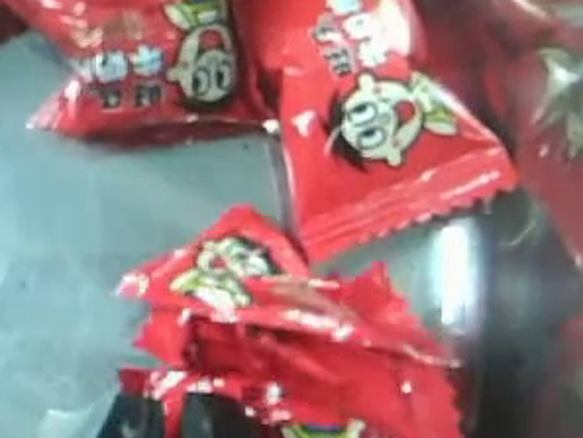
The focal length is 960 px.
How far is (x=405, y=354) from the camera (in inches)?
4.64

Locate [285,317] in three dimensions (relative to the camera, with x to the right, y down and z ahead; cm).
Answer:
(-0.1, 1.2, 11.6)

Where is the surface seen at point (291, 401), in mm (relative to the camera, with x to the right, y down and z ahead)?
(0, 23, 121)

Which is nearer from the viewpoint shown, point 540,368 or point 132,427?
point 132,427

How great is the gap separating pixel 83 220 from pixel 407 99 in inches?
1.95

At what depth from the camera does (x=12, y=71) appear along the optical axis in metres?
0.139

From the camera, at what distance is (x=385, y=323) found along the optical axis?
11.9 centimetres

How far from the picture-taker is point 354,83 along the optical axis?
0.415 ft

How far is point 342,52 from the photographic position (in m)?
0.128

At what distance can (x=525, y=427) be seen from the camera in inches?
5.01

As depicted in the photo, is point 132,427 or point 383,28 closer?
point 132,427

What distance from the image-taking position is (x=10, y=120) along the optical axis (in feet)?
0.455

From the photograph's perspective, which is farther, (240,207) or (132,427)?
(240,207)

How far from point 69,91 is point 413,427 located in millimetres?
60

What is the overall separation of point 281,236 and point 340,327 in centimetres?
1.7

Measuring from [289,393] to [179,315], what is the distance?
0.017 metres

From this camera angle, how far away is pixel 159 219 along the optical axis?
141mm

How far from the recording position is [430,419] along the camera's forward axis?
120 millimetres

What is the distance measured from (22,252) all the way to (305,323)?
0.047 meters

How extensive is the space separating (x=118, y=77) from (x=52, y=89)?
2.5 centimetres

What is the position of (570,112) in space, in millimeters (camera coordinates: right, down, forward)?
(35, -13, 127)
